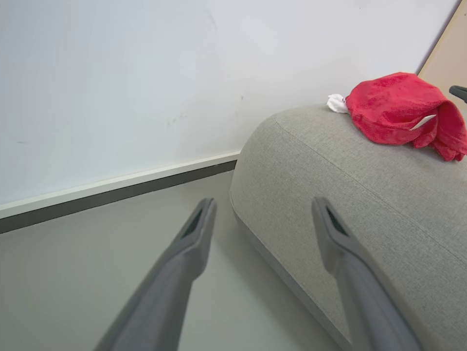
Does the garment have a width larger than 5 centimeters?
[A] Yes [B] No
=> A
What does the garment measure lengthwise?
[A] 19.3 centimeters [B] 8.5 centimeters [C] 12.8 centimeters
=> A
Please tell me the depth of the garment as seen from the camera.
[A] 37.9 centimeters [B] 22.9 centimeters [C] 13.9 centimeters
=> A
